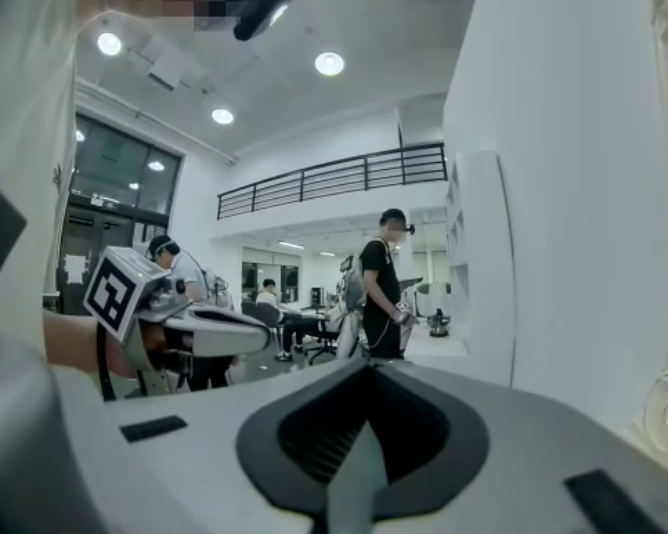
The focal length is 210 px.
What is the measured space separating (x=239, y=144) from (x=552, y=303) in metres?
6.71

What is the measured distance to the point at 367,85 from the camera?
333.7 cm

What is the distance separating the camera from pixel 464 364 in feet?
3.02

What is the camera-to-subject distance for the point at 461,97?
136.7cm

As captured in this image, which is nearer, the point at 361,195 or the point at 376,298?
the point at 376,298

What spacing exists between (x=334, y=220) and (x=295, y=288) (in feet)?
9.36

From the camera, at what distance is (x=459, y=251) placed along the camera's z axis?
1.25 metres

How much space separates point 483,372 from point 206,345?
123.4 centimetres

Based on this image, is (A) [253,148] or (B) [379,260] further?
(A) [253,148]

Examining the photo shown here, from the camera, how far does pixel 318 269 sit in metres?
6.04

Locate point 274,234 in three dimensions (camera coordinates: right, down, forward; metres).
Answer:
(-1.509, -0.806, 5.219)

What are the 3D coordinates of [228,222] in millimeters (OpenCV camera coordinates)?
(-2839, -1168, 5363)

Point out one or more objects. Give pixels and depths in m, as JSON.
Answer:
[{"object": "person", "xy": [382, 280], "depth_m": 1.434}]

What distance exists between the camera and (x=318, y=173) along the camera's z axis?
427.9 cm

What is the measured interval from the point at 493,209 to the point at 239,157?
6441 millimetres

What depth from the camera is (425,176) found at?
3314 millimetres

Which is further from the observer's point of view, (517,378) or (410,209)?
(410,209)

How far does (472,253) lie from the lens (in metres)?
0.93
